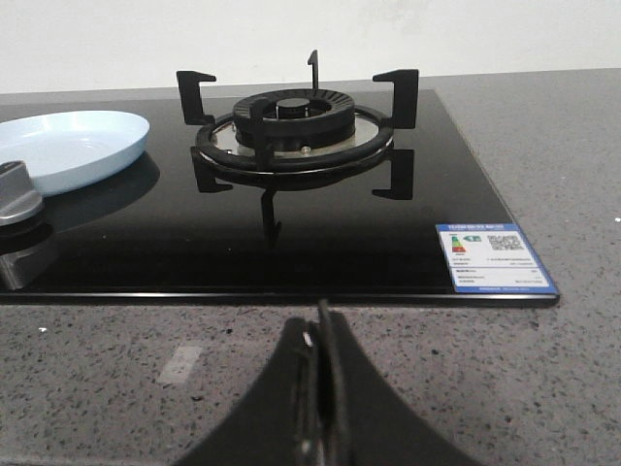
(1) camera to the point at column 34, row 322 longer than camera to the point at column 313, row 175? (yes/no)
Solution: no
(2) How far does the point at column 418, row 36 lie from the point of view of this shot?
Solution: Somewhere near 65.8 cm.
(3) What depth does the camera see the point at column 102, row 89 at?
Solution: About 71.9 cm from the camera.
